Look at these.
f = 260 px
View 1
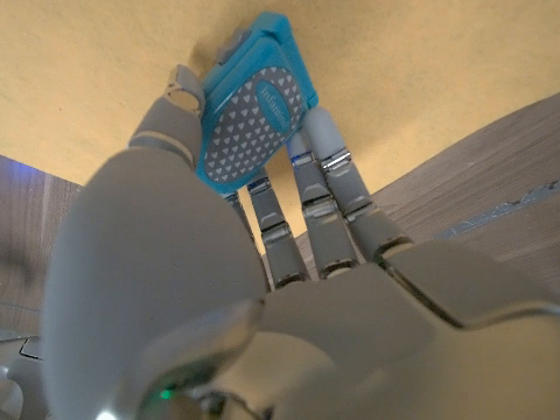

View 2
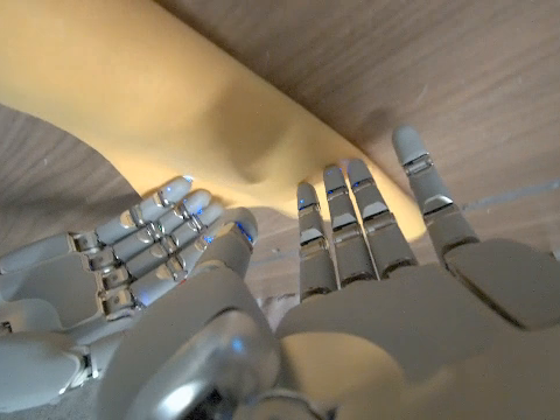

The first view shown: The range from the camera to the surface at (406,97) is 183 mm.
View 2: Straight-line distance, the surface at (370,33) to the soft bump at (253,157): 88 mm.
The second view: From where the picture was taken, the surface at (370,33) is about 127 mm away.
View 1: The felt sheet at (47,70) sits 143 mm from the camera.
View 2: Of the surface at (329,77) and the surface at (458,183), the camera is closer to the surface at (329,77).
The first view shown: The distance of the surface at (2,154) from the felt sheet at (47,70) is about 100 mm.
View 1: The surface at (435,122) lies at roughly 198 mm from the camera.
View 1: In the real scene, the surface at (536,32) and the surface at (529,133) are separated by 72 mm, point to point.
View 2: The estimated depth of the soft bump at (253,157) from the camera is 165 mm.
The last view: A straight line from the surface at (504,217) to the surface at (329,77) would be 276 mm long.
